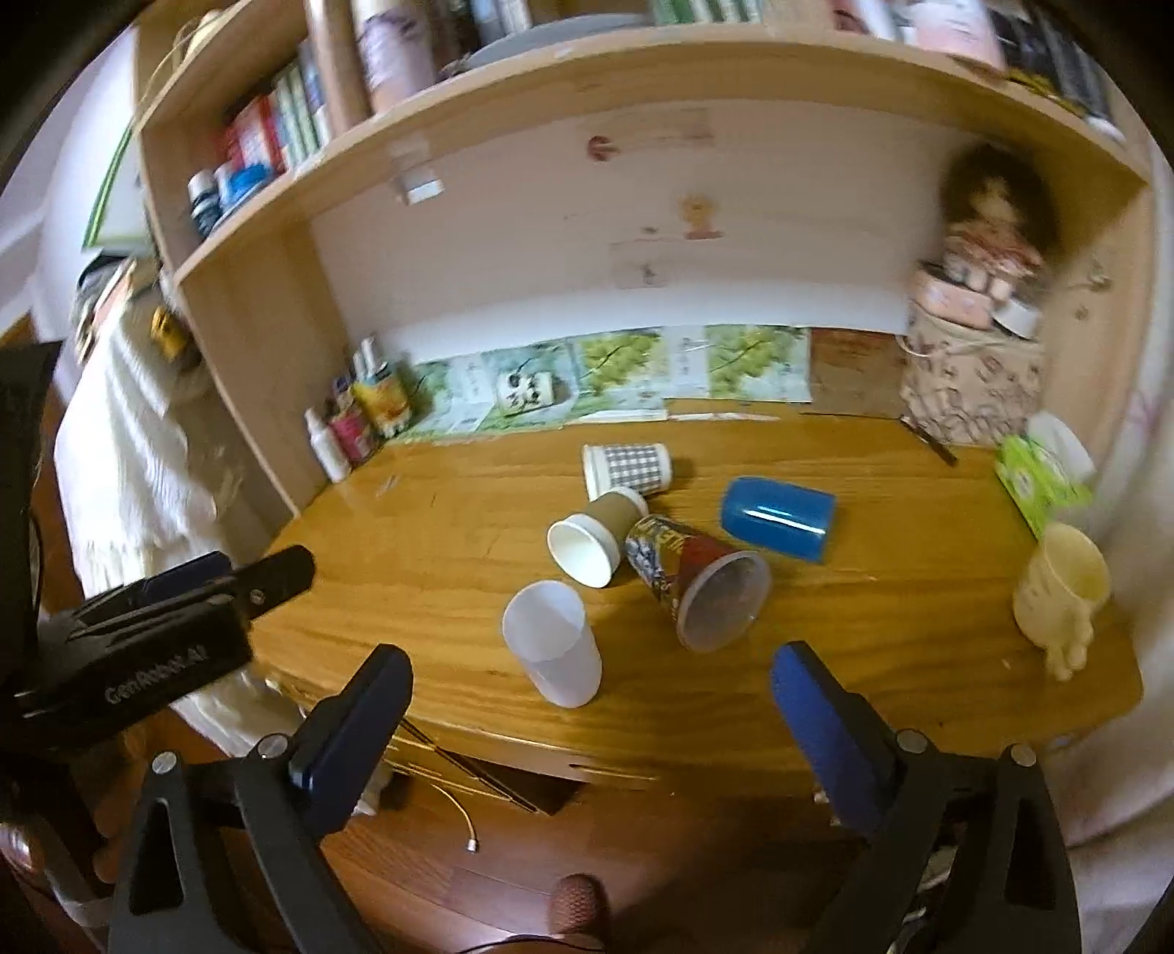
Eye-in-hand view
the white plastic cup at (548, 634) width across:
5.3 cm.
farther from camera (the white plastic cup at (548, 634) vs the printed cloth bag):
The printed cloth bag.
